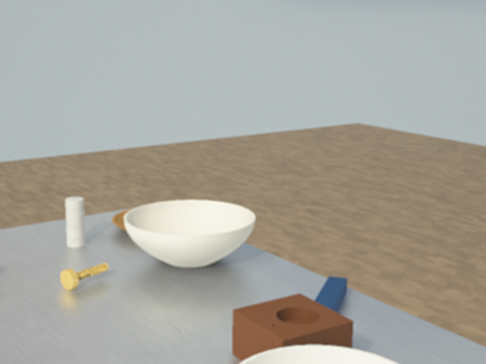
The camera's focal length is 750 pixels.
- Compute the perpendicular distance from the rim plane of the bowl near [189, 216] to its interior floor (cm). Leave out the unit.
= 5.3
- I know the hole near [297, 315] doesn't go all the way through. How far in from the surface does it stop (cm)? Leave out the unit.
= 1.3
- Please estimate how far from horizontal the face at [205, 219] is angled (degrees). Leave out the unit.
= 53
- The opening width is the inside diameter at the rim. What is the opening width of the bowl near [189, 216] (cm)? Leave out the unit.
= 16.3
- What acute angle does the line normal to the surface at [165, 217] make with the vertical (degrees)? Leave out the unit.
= 58
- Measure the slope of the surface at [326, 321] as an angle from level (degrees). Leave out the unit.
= 1
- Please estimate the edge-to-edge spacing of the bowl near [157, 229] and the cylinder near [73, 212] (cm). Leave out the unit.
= 7.2
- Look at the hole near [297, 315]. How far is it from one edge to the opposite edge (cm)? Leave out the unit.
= 3.9
